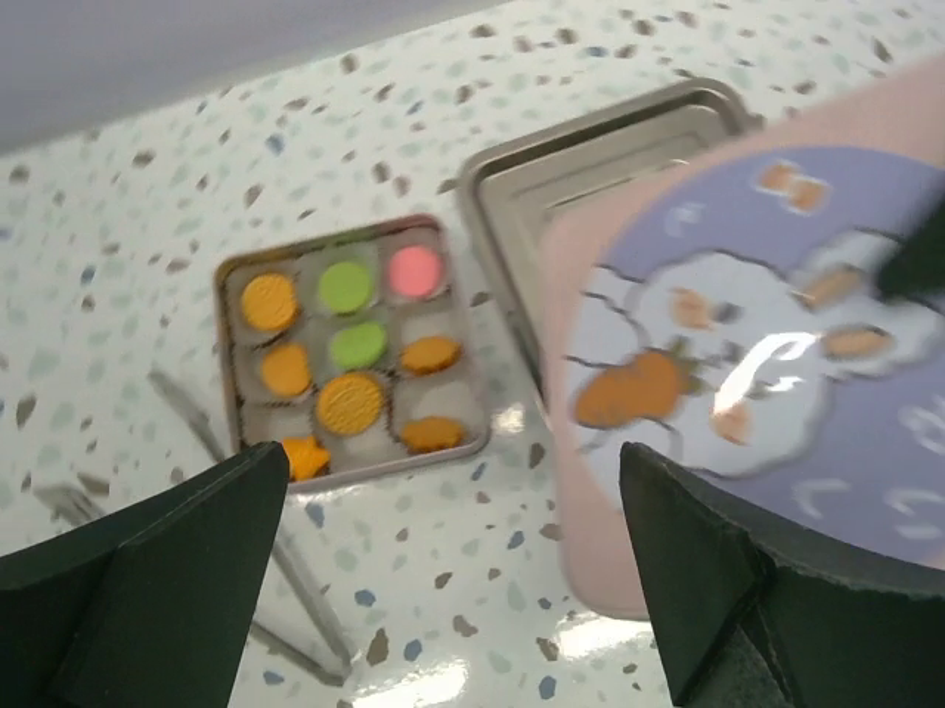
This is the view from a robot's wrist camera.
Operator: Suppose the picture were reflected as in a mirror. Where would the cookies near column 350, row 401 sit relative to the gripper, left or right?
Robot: Right.
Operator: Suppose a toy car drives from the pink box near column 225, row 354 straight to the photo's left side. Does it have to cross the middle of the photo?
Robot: No.
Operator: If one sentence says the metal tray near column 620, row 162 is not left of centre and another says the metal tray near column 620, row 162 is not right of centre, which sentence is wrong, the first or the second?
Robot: The second.
